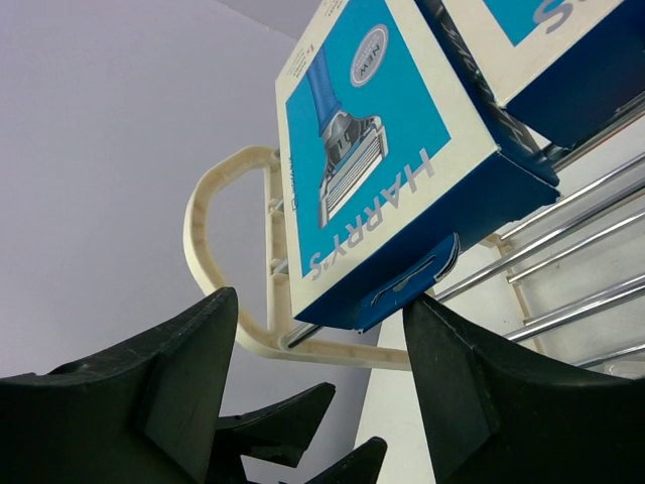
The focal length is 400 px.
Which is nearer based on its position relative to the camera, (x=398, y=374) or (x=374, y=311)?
(x=374, y=311)

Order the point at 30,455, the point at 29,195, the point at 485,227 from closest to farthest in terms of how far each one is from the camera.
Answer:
the point at 30,455 → the point at 485,227 → the point at 29,195

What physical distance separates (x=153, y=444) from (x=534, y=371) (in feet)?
0.24

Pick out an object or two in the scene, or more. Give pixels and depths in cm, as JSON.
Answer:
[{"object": "end blue box", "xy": [373, 150], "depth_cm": 15.4}]

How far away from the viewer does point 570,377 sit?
6.2 centimetres

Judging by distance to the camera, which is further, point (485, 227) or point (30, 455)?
point (485, 227)

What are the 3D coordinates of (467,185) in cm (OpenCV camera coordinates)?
(4.2, -1.6, 11.4)

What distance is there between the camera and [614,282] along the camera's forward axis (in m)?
0.41

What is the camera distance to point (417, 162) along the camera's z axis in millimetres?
131

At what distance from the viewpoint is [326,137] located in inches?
7.57

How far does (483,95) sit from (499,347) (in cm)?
8.0

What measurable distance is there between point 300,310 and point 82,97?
0.49 m

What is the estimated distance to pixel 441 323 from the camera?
0.335 ft

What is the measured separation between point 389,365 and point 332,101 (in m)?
0.20

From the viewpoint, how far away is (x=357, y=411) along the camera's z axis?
73.9 centimetres

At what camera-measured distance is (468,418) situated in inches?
3.17

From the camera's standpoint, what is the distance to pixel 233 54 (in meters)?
0.59

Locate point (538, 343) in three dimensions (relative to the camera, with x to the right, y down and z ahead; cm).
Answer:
(25.8, 12.2, 46.6)
